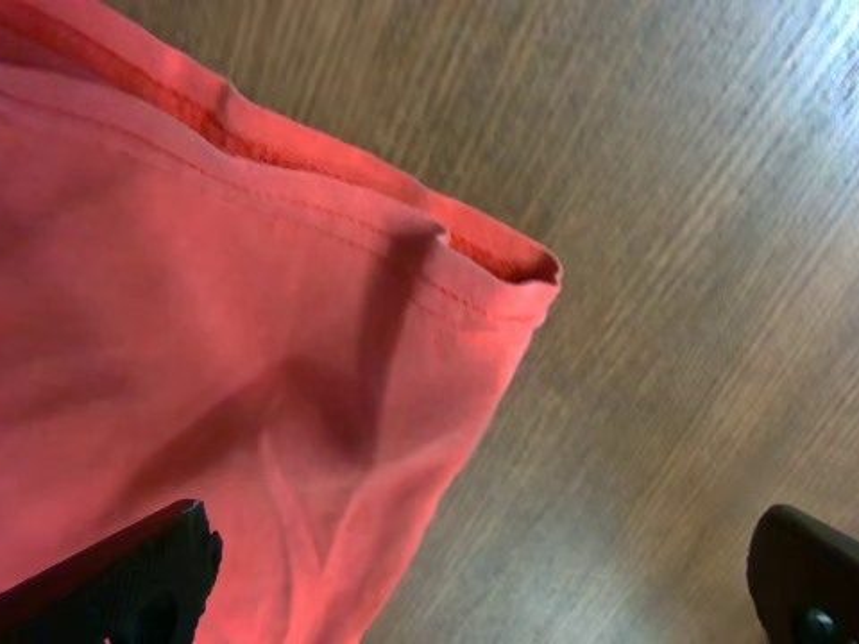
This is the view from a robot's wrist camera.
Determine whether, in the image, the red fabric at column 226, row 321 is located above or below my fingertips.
above
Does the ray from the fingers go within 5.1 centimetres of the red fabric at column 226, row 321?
no
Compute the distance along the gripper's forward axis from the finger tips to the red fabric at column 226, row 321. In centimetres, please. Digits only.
6.7
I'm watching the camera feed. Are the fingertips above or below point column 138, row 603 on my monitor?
above
